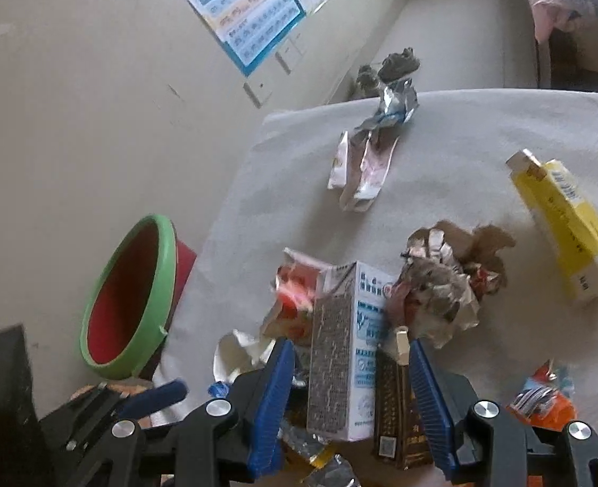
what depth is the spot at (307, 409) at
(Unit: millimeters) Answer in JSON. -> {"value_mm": 197}
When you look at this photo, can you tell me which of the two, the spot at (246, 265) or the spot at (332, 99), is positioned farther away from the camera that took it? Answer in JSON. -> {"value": "spot at (332, 99)"}
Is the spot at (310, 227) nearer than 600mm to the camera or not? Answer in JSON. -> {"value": true}
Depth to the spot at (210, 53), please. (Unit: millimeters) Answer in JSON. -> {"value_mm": 700}
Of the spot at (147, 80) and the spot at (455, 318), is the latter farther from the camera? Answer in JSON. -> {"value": false}
